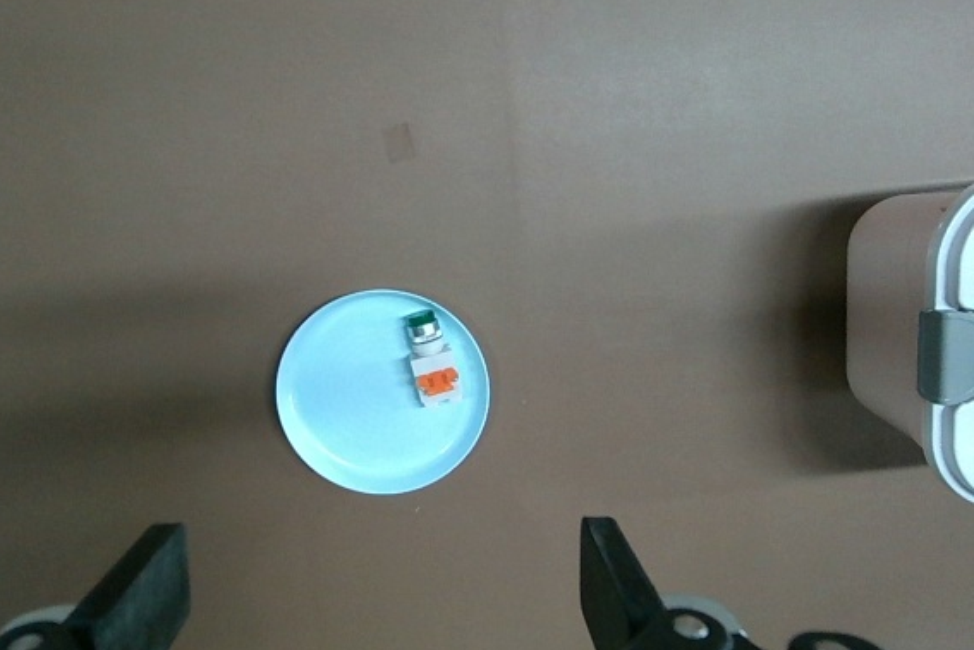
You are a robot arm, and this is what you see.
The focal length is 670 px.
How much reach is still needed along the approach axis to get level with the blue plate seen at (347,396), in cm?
roughly 41.8 cm
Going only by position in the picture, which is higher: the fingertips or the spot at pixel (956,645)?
the fingertips
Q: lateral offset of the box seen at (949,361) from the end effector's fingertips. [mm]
right: 355 mm
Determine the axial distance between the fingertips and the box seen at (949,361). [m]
roughly 0.275 m
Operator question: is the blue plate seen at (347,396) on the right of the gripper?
nope
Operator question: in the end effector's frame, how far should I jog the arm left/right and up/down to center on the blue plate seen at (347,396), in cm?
left: 6.3 cm; down: 7.5 cm
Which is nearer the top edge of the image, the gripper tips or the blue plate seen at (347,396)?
the blue plate seen at (347,396)
